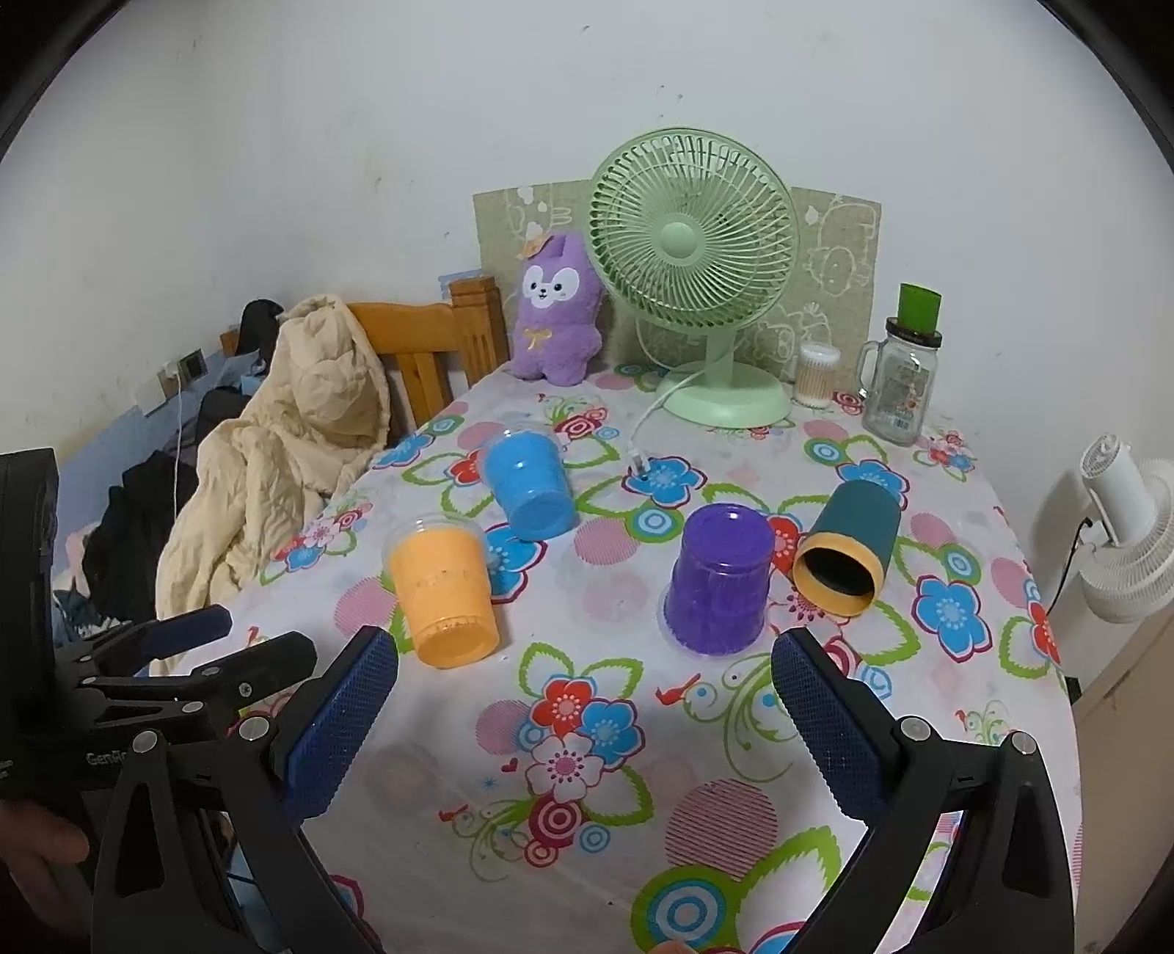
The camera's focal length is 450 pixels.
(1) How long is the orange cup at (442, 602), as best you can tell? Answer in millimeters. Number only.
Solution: 99
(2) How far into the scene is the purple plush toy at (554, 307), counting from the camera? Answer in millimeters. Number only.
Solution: 564
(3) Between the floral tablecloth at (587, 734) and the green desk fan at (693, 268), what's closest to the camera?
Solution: floral tablecloth
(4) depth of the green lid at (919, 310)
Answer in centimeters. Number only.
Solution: 36.0
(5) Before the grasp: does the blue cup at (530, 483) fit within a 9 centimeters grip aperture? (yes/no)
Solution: yes
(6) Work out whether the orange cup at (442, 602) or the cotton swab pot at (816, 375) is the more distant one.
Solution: cotton swab pot
